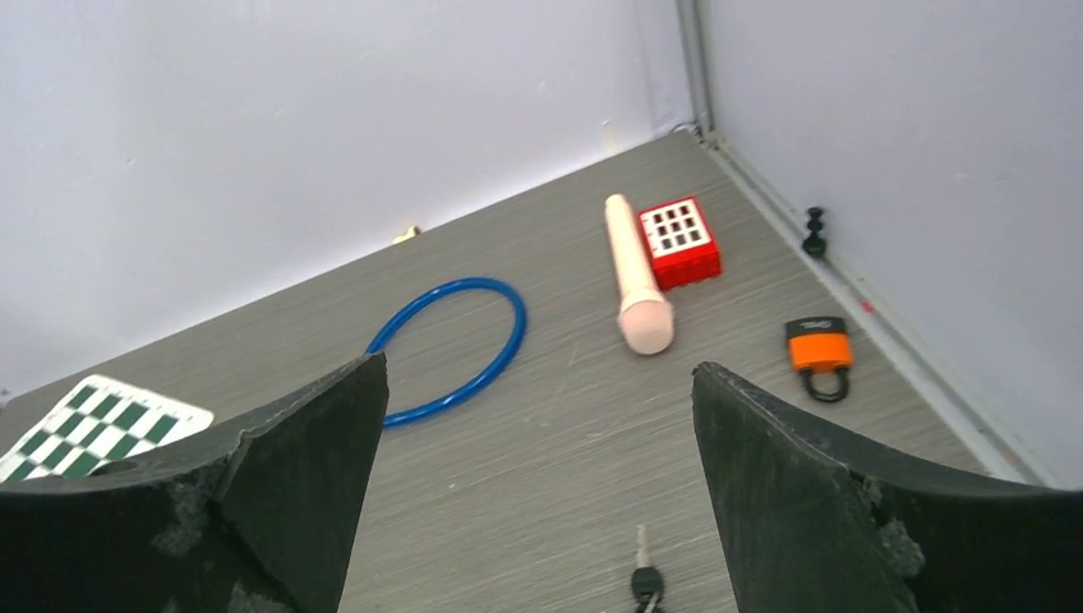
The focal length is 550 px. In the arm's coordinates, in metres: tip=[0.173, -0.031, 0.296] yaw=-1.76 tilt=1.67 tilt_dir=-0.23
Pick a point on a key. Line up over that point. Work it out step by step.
Key: pixel (648, 586)
Where the gripper would land: below the image
Gap right in the image ~ -0.024 m
Gap up in the image ~ 0.039 m
Image right, in the arm's axes = (cos(yaw), sin(yaw)) = (cos(-1.76), sin(-1.76)) = (-0.188, -0.982)
Image up, in the arm's axes = (-sin(yaw), cos(yaw)) = (0.982, -0.188)
Move = gap right * image right + gap up * image up = -0.024 * (-0.188, -0.982) + 0.039 * (0.982, -0.188) = (0.043, 0.016) m
Target = tip + move = (0.173, -0.031) + (0.043, 0.016) = (0.216, -0.015) m
Distance to move = sqrt(0.043**2 + 0.016**2) = 0.046 m
Already lined up (within 0.02 m)? 0.046 >= 0.02, so no
